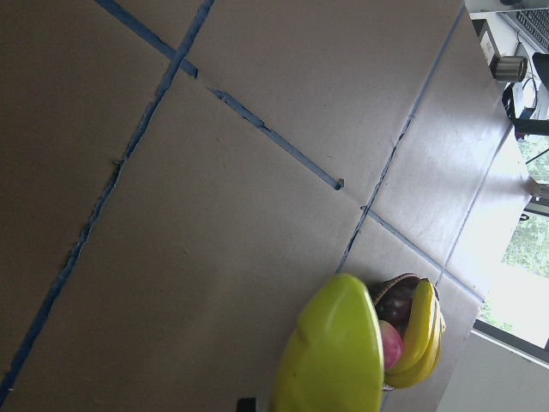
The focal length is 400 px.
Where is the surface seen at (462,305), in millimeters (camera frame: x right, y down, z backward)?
(514, 265, -1092)

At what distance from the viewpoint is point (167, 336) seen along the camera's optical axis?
0.44 m

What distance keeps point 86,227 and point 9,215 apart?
5.9cm

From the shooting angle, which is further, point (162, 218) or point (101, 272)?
point (162, 218)

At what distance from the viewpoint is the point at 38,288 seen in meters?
0.34

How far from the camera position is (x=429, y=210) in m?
0.80

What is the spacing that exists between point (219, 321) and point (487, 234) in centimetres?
87.7

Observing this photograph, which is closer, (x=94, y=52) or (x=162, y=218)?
(x=94, y=52)

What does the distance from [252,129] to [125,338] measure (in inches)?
10.21

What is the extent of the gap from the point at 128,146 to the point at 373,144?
1.258 ft

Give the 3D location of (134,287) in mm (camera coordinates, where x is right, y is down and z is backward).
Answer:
(-141, 79, -400)

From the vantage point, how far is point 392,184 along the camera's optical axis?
68.1 cm

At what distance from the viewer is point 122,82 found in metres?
0.34

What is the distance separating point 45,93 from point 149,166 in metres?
0.10

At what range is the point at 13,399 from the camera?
1.139ft

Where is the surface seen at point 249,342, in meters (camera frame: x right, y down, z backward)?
(-0.035, 0.181, -0.538)

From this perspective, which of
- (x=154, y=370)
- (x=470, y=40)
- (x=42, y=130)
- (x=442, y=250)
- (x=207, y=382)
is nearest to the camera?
(x=42, y=130)

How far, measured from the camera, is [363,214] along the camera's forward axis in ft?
2.11

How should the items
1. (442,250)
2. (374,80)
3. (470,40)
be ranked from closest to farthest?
1. (374,80)
2. (470,40)
3. (442,250)

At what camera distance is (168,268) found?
42.1 centimetres

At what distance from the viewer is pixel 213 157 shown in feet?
1.39

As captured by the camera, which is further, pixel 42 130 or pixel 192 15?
pixel 192 15

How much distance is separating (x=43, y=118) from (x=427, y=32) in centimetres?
57.2
